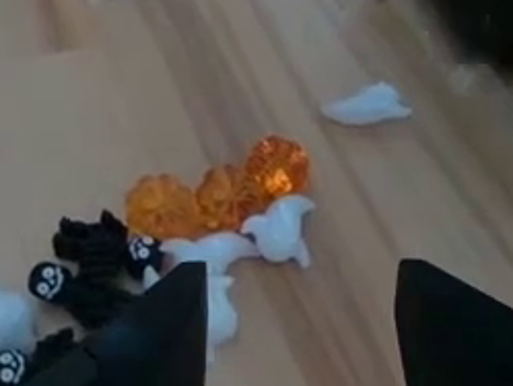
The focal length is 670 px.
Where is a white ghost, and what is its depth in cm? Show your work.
Position in the image: (375, 106)
Edges: (322, 112), (401, 98)
Size in the image = √((401 − 322)² + (112 − 98)²) = 80 px
True size ≈ 3.2 cm
Distance from the camera = focal length × true size ÷ size in the image = 670 × 3.2 ÷ 80 = 26.8 cm
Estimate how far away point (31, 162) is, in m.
0.240
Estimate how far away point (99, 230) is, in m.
0.217
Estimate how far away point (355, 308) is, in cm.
22.5
